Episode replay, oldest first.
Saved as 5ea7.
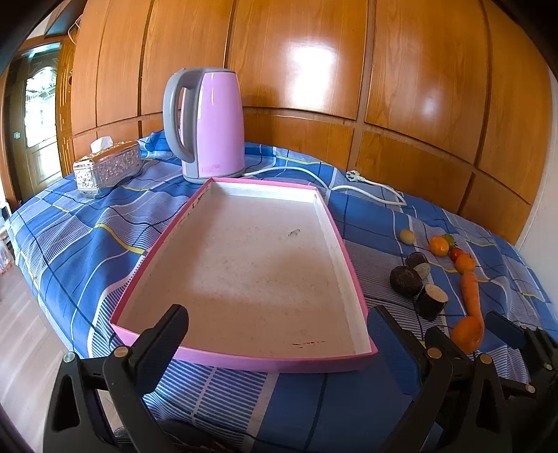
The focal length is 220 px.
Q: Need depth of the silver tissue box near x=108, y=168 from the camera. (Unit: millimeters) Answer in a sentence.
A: The silver tissue box near x=108, y=168 lies at roughly 357 mm from the camera.
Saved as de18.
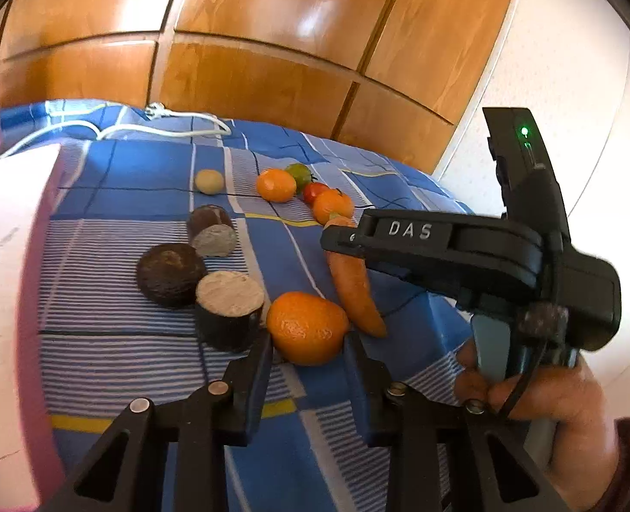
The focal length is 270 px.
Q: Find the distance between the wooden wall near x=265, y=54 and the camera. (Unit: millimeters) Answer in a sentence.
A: The depth of the wooden wall near x=265, y=54 is 369 mm.
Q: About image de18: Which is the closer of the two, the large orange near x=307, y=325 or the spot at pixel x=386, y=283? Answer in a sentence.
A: Out of the large orange near x=307, y=325 and the spot at pixel x=386, y=283, closest to the camera is the large orange near x=307, y=325.
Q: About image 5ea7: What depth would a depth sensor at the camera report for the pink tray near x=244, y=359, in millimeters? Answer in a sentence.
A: The camera sees the pink tray near x=244, y=359 at a depth of 112 mm.
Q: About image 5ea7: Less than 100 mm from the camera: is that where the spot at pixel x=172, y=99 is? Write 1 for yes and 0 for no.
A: 0
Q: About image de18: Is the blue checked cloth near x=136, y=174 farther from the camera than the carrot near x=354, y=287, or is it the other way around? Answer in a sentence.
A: Between the blue checked cloth near x=136, y=174 and the carrot near x=354, y=287, the object deeper in the scene is the blue checked cloth.
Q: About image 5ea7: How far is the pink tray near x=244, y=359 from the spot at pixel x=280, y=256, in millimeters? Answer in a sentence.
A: The estimated distance from the spot at pixel x=280, y=256 to the pink tray near x=244, y=359 is 139 mm.
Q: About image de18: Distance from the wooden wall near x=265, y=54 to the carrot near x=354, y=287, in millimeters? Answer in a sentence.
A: The 3D distance between the carrot near x=354, y=287 and the wooden wall near x=265, y=54 comes to 446 mm.
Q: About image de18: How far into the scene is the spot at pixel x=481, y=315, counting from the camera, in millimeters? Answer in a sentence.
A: Measured from the camera, the spot at pixel x=481, y=315 is 104 mm away.
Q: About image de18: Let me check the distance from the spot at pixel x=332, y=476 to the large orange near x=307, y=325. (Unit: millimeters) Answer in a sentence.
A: The distance of the spot at pixel x=332, y=476 from the large orange near x=307, y=325 is about 72 mm.
